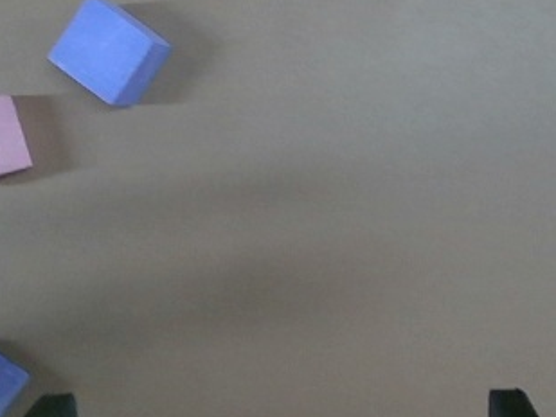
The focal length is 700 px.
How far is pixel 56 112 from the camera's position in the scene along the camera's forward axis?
23.19 inches

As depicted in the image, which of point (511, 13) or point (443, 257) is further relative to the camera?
point (443, 257)

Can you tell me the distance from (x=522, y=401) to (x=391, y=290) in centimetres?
44.0

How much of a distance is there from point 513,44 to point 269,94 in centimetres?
20.1

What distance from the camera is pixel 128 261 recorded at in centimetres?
60.2

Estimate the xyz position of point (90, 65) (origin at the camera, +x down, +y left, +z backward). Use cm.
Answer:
(-10.6, 13.8, -51.8)

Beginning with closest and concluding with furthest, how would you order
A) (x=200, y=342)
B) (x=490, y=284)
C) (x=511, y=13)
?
(x=511, y=13)
(x=490, y=284)
(x=200, y=342)

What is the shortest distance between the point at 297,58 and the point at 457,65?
129mm

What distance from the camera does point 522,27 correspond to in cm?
53.3

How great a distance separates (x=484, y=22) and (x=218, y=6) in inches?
8.47

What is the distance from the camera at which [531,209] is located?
55.5 centimetres

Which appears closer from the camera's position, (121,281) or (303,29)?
(303,29)

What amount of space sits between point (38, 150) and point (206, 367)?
23.1cm

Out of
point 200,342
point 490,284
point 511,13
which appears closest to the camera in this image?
point 511,13

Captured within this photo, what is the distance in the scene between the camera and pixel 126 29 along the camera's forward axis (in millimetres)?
509

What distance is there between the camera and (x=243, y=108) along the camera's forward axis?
570 millimetres

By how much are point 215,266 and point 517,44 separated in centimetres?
30.8

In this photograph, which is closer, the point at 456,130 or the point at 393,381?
the point at 456,130

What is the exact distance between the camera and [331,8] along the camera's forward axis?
1.799 feet

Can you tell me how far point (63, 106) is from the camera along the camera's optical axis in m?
0.588

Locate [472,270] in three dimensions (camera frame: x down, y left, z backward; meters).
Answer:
(0.051, -0.160, -0.569)

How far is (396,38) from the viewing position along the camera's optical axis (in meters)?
0.546

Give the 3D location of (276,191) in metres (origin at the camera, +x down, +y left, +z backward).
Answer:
(-0.015, 0.001, -0.578)
